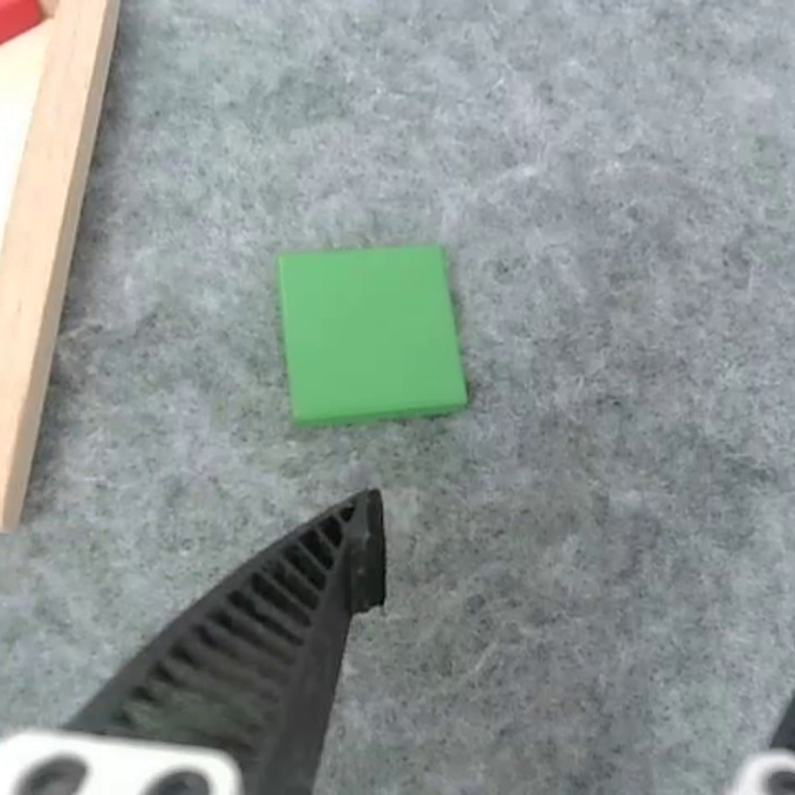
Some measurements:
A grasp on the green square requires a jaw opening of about 3.7 cm.
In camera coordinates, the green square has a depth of 15.6 cm.
